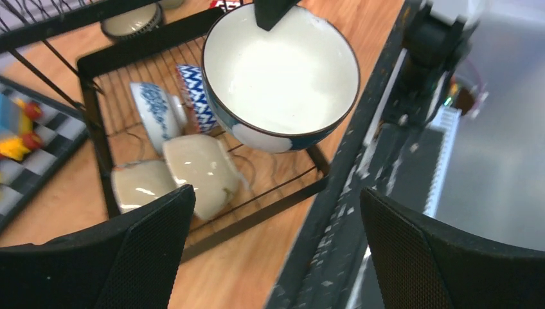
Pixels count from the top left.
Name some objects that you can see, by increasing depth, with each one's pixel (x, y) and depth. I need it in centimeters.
- small round bowl: [286, 87]; 23.7 cm
- beige cup: [135, 185]; 31.2 cm
- beige cup: [202, 161]; 32.3 cm
- blue and white cup: [204, 121]; 39.8 cm
- black dish rack: [275, 183]; 40.9 cm
- colorful toy: [18, 138]; 44.0 cm
- checkered cloth: [58, 131]; 47.7 cm
- small round bowl: [127, 25]; 51.7 cm

